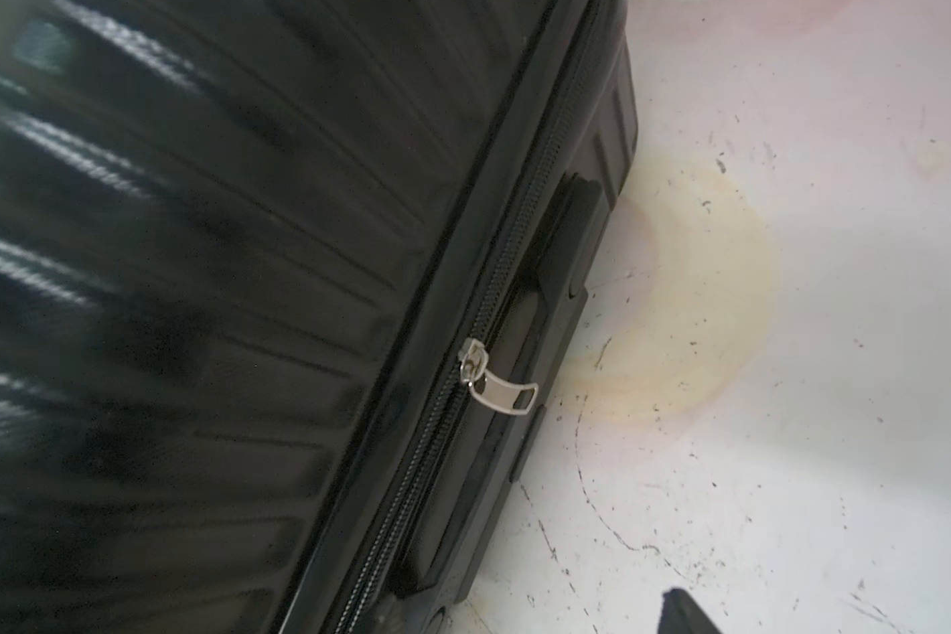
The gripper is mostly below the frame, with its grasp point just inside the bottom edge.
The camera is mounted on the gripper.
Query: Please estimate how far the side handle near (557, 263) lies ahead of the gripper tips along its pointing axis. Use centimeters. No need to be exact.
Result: 12cm.
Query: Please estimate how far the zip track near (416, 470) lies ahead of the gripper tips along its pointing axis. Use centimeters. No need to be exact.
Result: 5cm.
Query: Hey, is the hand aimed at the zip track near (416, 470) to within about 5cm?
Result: Yep.
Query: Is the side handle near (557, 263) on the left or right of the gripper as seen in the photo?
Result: Right.
